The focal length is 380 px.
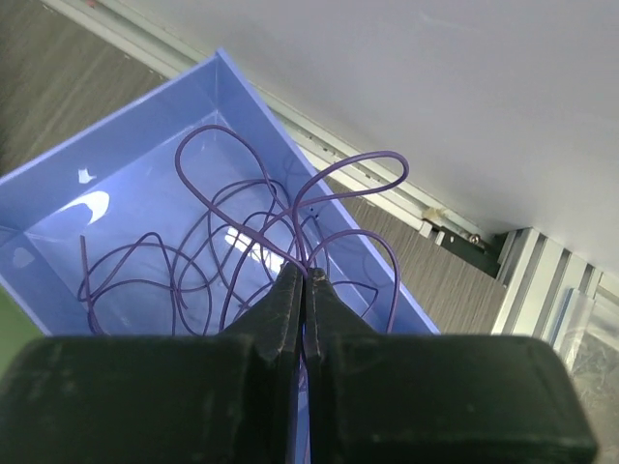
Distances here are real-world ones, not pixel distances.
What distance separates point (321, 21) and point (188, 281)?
19.4cm

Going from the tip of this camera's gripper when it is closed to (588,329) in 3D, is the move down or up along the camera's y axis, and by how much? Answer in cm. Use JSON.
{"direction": "down", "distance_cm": 7.2}

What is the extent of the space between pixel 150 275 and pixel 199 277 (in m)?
0.03

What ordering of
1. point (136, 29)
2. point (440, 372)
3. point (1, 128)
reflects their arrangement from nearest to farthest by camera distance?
point (440, 372) → point (1, 128) → point (136, 29)

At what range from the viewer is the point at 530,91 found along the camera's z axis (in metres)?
0.21

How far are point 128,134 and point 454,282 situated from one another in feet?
0.89

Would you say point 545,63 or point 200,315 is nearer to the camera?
point 545,63

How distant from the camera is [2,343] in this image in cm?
23.9

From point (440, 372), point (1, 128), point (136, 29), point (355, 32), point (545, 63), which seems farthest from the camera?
point (136, 29)

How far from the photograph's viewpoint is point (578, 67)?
185 millimetres

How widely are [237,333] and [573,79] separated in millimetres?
212

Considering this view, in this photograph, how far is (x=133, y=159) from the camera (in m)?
0.26

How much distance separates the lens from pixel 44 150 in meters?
0.26

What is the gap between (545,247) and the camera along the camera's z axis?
347mm

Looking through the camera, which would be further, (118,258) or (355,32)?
(118,258)

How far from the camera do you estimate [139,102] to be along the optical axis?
0.21 meters

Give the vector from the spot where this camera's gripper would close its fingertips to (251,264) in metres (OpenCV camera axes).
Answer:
(-0.041, 0.006, 0.131)

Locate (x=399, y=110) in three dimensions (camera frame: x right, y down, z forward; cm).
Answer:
(6.6, -9.0, 28.0)

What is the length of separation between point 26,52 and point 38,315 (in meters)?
0.20

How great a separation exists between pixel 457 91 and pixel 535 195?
4.73 inches

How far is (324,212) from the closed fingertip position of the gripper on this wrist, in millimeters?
104

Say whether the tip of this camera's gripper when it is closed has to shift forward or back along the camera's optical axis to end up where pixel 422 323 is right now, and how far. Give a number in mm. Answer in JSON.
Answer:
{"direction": "forward", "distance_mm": 82}

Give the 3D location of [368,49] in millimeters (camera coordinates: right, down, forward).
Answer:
(36, -116, 240)

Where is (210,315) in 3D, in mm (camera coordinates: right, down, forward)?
(-71, 60, 268)

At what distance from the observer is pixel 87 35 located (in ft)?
0.91

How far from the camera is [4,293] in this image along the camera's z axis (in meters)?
0.24

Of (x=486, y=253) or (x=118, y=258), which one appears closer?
(x=118, y=258)
